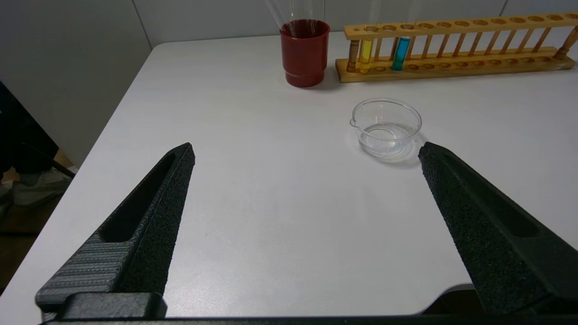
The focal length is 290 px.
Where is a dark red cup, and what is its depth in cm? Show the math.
Pixel: (304, 46)
Edge pixels: (304, 19), (304, 86)
Apparent span = 86 - 19 = 67 px
Actual span: about 11.3 cm
Depth = focal length * actual span / apparent span = 290 * 11.3 / 67 = 48.9 cm
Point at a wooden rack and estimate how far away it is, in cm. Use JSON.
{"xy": [474, 61], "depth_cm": 50.8}
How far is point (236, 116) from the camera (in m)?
0.459
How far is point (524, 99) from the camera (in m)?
0.453
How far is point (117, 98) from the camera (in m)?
0.808
